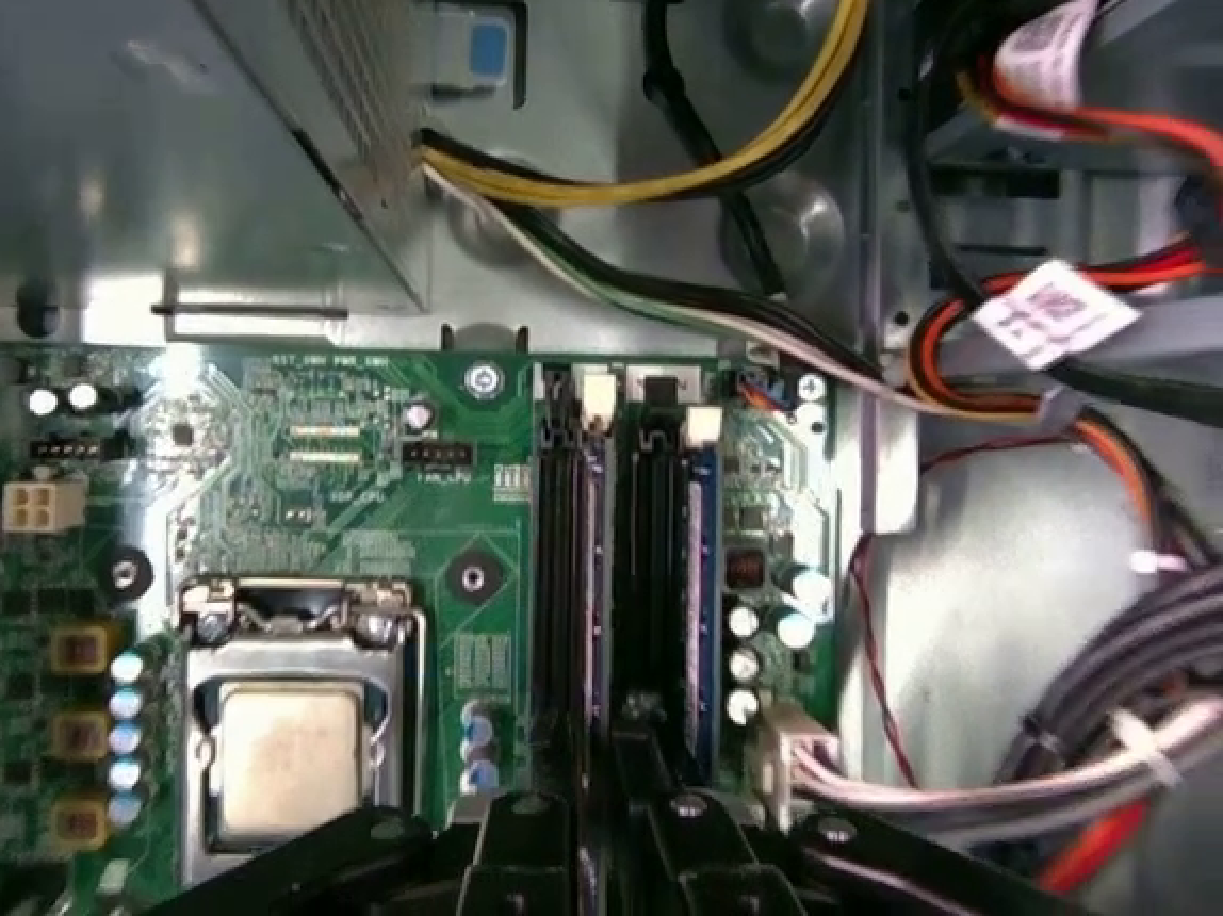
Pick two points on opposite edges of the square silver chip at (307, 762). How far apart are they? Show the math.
Physical span ≈ 3.2 cm
Edges: (214, 762), (365, 762)
Span in the image = 365 - 214 = 151 px
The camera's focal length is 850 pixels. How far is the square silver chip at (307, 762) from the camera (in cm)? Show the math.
Depth = focal length · physical span / span in the image = 850 · 3.2 / 151 = 18.0 cm
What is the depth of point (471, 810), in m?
0.11
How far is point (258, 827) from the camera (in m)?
0.18
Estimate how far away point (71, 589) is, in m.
0.18
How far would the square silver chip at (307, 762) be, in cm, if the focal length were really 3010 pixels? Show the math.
Depth = focal length · physical span / span in the image = 3010 · 3.2 / 151 = 63.8 cm
